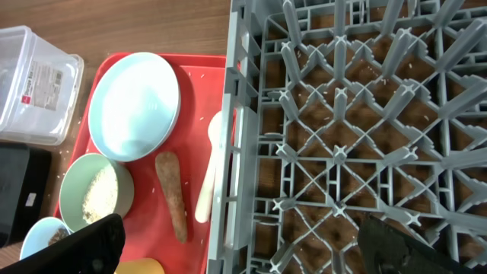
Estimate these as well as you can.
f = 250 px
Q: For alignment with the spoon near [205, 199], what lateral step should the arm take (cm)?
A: Looks like 5.0 centimetres to the left.
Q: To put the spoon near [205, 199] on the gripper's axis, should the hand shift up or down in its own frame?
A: In the end effector's frame, the vertical direction toward the spoon near [205, 199] is down.
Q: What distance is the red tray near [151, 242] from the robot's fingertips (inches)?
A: About 12.6 inches from the red tray near [151, 242].
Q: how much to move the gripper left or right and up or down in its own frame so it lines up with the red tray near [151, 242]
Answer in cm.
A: The gripper should go 13.3 centimetres to the left and 22.0 centimetres down.
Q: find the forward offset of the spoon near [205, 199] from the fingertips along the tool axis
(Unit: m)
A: The spoon near [205, 199]: 0.200 metres.
